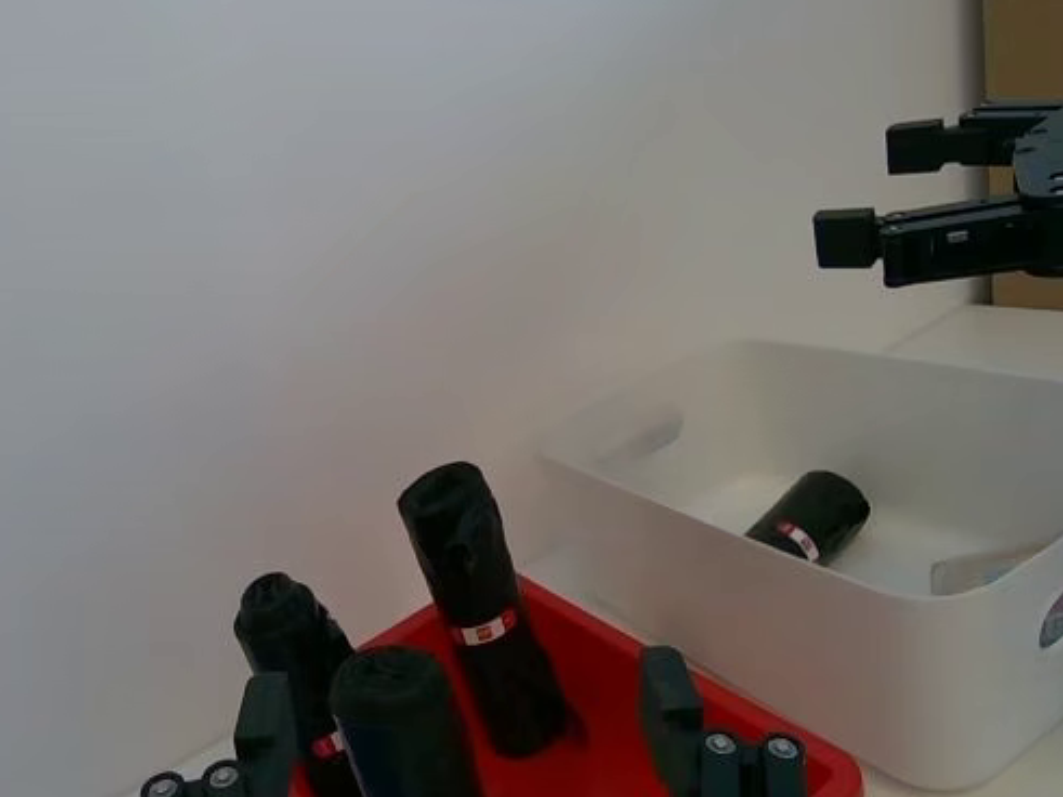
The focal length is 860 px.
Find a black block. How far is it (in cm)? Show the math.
Location: (408, 754)
Edges: (358, 778), (468, 743)
Size in the image = √((468 − 358)² + (778 − 743)²) = 115 px
Actual size ≈ 3.8 cm
Depth = focal length × actual size / size in the image = 860 × 3.8 / 115 = 28.4 cm
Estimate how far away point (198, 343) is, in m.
0.486
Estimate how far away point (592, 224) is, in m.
0.603
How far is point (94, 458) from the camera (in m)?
0.469
